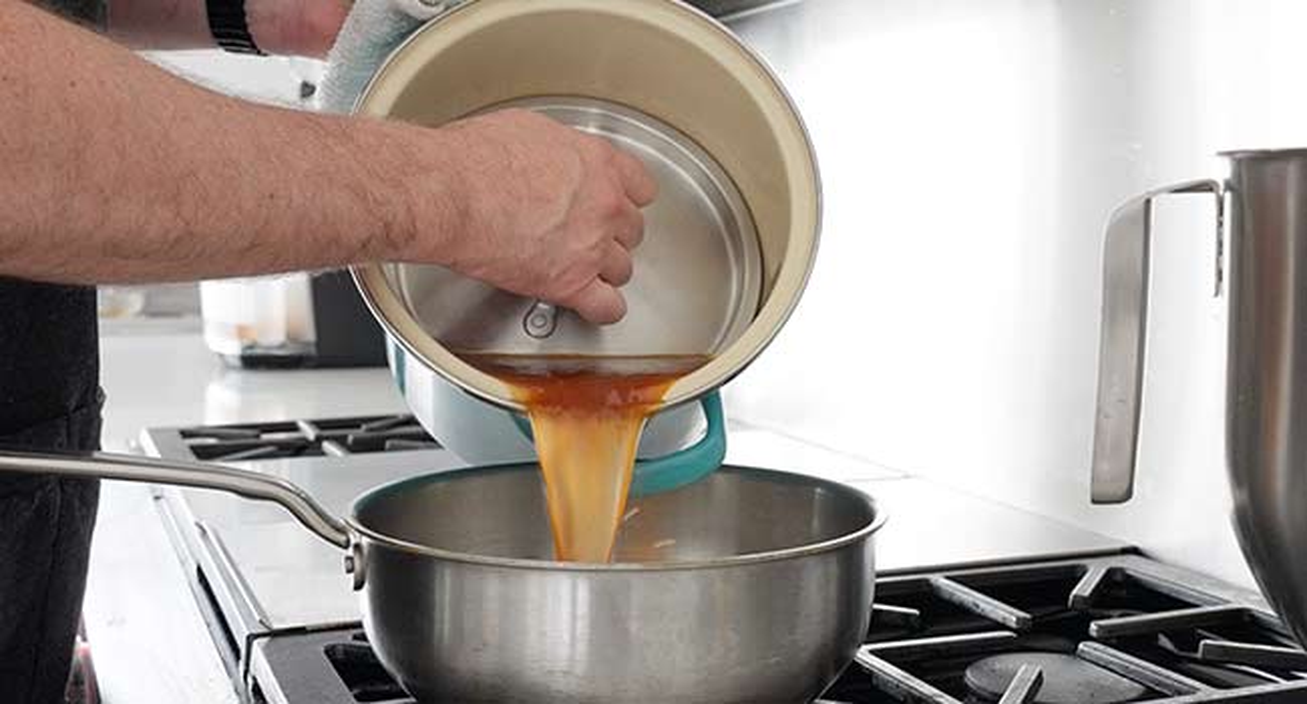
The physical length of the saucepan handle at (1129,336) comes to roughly 15 centimetres.
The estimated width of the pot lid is 18 centimetres.
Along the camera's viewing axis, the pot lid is 131 centimetres out.
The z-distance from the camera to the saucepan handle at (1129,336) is 118 centimetres.
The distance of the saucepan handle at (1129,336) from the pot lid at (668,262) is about 25 centimetres.
